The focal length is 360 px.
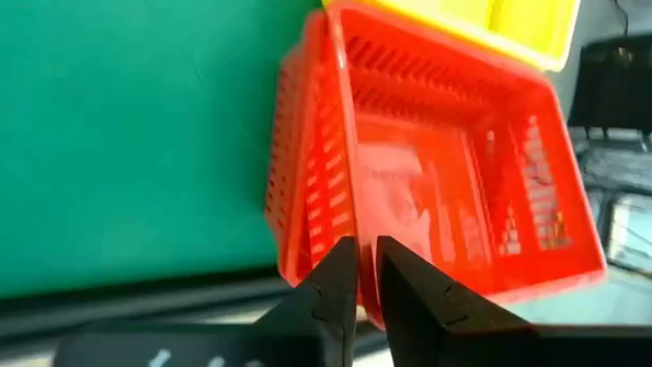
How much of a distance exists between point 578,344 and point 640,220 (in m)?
3.312

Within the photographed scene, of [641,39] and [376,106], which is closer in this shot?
[376,106]

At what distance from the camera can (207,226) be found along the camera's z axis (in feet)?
0.612

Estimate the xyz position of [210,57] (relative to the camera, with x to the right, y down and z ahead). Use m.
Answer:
(-0.055, -0.060, 0.172)

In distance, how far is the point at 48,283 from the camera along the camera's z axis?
0.155 metres

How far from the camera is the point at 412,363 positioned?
73 mm

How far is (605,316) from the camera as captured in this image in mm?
2877

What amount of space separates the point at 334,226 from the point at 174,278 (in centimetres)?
10.5

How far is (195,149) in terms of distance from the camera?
17.6cm

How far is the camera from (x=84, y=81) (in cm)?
14.9

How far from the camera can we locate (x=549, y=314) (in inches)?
94.28

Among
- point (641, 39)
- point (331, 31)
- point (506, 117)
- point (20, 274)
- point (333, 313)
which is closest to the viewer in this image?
point (333, 313)

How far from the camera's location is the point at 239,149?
0.617 feet

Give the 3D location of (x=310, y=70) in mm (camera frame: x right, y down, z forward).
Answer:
(-6, -43, 136)

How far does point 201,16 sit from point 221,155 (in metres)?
0.065

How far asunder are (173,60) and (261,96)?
0.045 meters

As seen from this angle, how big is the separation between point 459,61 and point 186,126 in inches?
5.30

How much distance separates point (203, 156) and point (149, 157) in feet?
0.080

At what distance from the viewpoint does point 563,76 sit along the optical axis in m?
1.919

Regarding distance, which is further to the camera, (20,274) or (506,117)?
(506,117)

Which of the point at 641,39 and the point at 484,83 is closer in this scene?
the point at 484,83

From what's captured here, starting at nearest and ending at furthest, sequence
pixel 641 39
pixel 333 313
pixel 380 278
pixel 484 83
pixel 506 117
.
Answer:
pixel 333 313 < pixel 380 278 < pixel 484 83 < pixel 506 117 < pixel 641 39

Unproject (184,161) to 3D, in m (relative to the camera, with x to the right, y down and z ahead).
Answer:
(-0.069, -0.011, 0.175)
